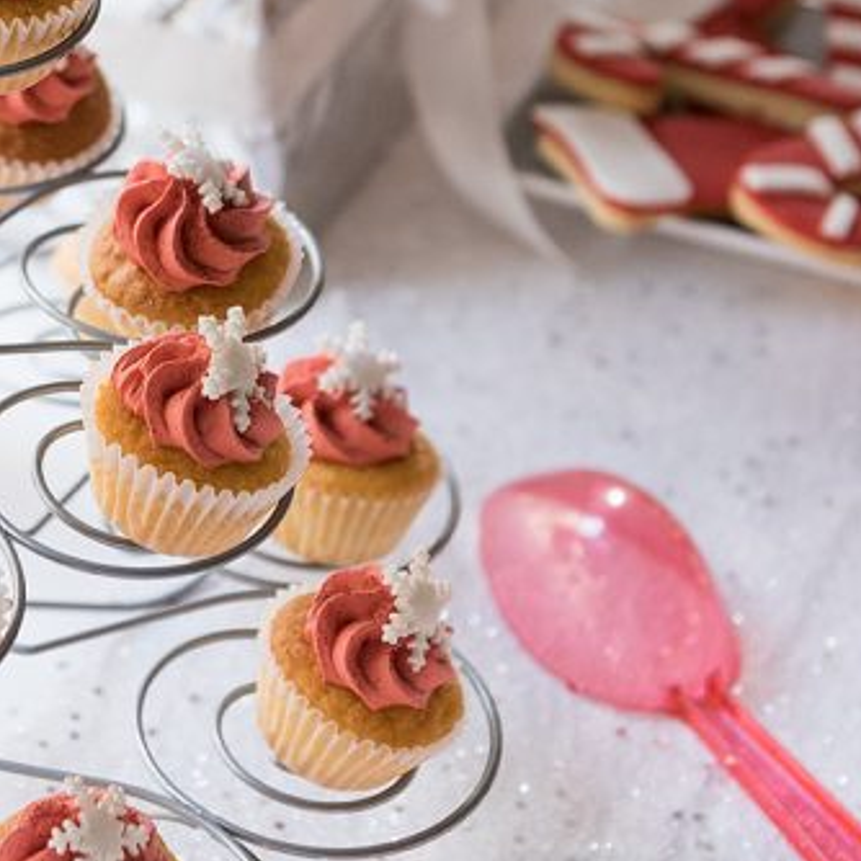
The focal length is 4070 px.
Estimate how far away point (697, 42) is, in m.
1.334
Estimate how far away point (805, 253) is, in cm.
125.9
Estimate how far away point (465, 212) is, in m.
1.337
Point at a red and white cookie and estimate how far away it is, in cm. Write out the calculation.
Pixel: (648, 161)
Edges: (537, 153), (769, 148)
Apparent span = √((769 − 537)² + (153 − 148)²) = 232 px
Actual span ≈ 7.4 cm
Distance = focal length × actual span / apparent span = 4070 × 7.4 / 232 = 129.8 cm
